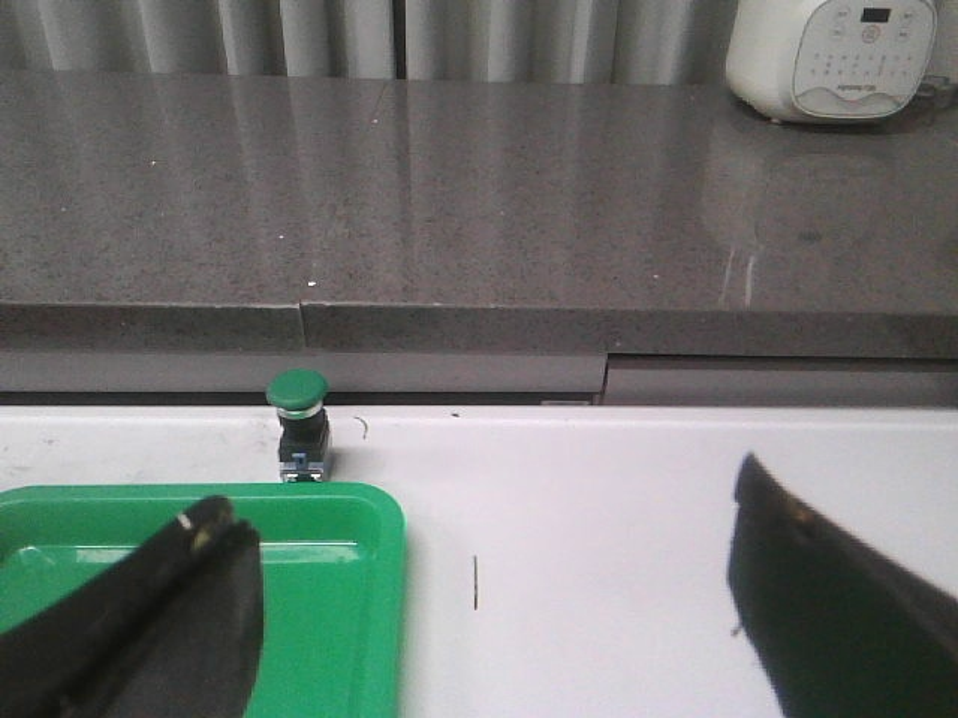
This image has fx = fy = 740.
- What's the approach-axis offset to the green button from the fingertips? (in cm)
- around 33.0 cm
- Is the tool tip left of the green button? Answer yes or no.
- no
